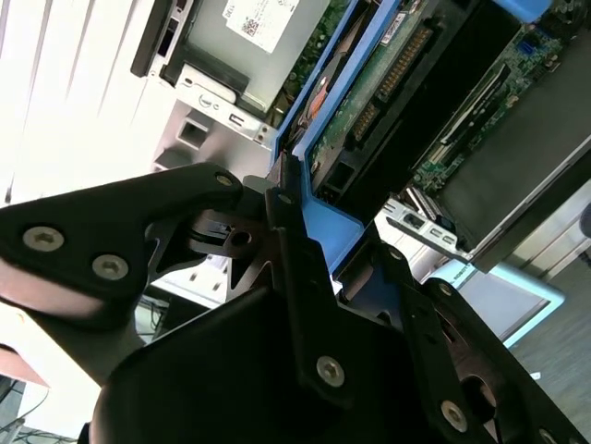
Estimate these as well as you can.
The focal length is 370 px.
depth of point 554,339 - 1.860 m
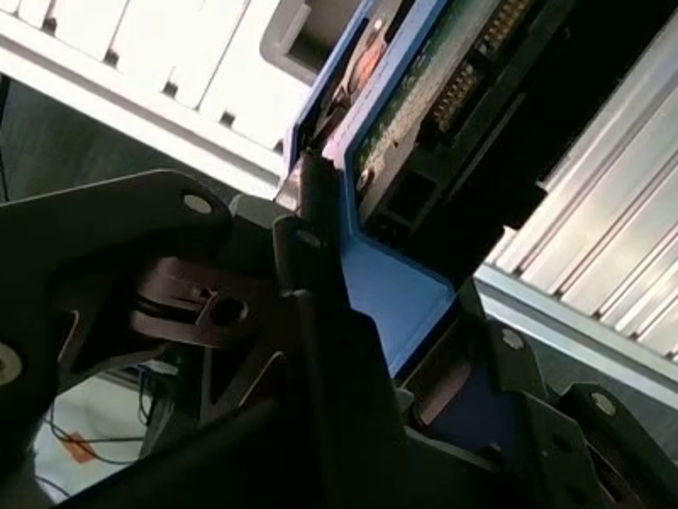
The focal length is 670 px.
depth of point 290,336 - 0.093 m
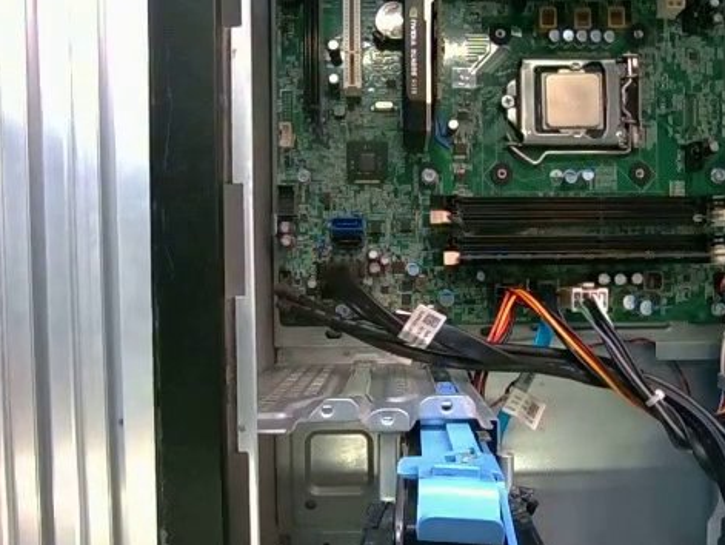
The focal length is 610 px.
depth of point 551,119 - 0.314 m
